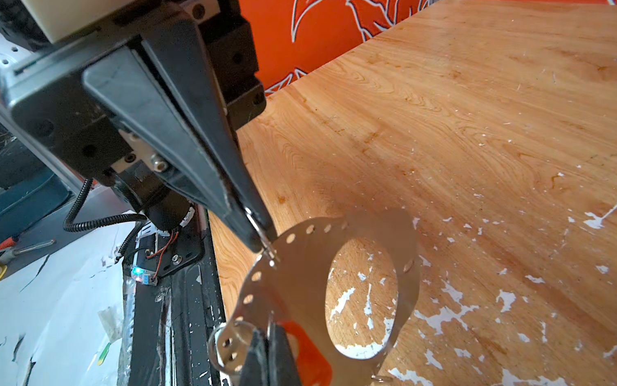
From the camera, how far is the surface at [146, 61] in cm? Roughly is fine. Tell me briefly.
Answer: The camera is 9 cm from the surface at [146, 61].
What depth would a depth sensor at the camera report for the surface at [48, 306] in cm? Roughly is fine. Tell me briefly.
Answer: The surface at [48, 306] sits about 39 cm away.
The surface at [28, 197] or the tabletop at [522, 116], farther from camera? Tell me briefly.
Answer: The surface at [28, 197] is the more distant one.
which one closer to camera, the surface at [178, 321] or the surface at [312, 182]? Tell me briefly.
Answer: The surface at [178, 321] is nearer the lens.
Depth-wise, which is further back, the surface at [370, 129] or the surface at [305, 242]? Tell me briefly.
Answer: The surface at [370, 129] is the farther one.
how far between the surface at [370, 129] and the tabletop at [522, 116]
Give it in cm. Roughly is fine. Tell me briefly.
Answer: Close to 19 cm.
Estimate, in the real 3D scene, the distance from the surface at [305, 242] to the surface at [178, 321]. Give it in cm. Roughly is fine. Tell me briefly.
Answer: They're about 29 cm apart.
